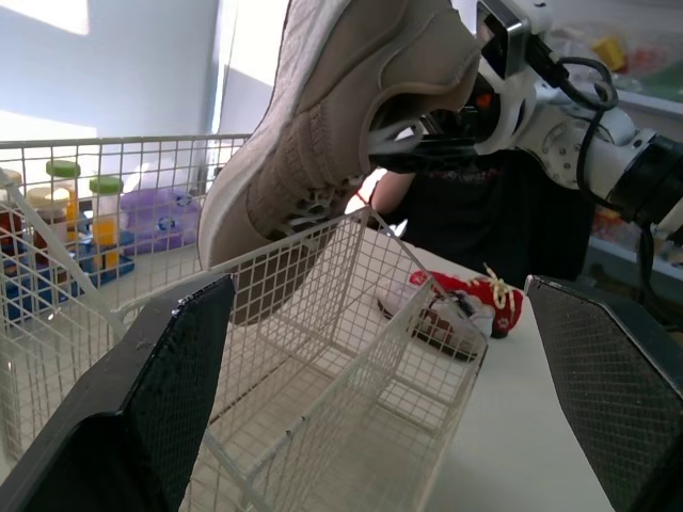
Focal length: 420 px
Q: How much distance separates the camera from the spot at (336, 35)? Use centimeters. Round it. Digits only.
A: 20
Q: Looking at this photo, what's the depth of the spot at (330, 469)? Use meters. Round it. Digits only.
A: 0.33
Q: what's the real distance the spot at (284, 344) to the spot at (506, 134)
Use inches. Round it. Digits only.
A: 11
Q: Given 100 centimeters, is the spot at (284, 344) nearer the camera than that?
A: Yes.
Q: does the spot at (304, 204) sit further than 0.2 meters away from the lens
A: Yes.
